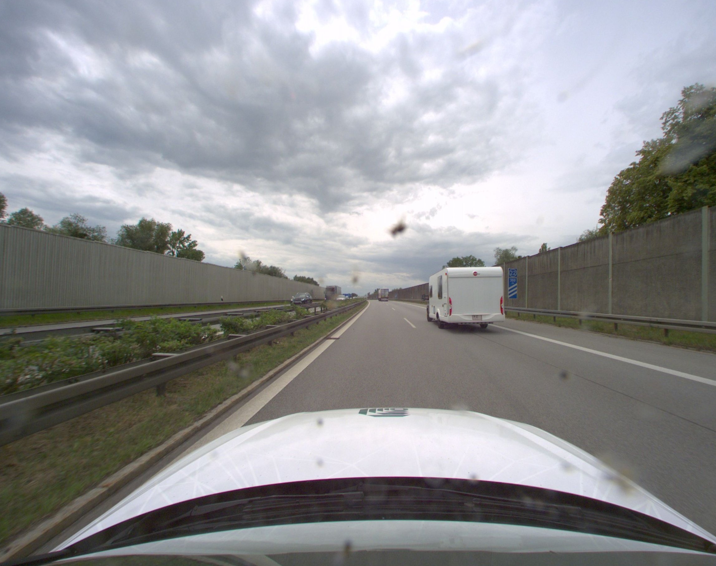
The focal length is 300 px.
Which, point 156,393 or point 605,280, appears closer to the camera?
point 156,393

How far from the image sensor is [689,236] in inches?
377

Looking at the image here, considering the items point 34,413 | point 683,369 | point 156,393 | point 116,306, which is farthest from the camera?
point 116,306

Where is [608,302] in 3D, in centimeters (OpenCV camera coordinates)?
(1169, 90, 1316)

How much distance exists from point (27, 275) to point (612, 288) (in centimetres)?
2803

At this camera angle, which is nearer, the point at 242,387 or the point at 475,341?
the point at 242,387

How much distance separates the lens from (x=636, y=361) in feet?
20.0

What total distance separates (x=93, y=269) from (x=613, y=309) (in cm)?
2836

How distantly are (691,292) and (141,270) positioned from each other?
3027 centimetres

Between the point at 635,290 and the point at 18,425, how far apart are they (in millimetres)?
16843

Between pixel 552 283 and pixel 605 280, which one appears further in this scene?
pixel 552 283

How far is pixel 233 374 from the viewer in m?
5.40

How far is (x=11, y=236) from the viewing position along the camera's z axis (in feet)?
50.9

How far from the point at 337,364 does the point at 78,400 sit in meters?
4.45

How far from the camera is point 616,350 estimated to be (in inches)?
287

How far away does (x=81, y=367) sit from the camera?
360 centimetres

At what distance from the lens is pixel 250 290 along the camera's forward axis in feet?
137

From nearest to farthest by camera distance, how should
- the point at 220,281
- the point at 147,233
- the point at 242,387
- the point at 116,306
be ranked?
the point at 242,387, the point at 116,306, the point at 220,281, the point at 147,233

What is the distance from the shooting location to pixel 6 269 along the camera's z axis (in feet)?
50.1

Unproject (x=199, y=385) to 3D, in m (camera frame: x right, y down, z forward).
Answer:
(-2.38, 1.54, 4.72)

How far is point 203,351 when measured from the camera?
14.9ft

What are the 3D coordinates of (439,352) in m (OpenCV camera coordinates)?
(2.17, 1.80, 7.74)

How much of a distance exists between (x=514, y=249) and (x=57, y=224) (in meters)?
83.2
